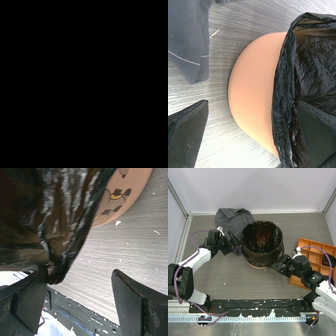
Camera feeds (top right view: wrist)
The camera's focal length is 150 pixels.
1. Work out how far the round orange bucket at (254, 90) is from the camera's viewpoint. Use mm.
193 millimetres or so.
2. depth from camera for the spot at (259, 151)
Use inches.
Approximately 15.6 inches.
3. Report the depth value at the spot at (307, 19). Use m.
0.152 metres from the camera.
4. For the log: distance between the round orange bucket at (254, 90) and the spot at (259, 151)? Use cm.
Estimated: 26.4 centimetres.
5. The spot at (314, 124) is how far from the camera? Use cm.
I'd say 10.5 centimetres.
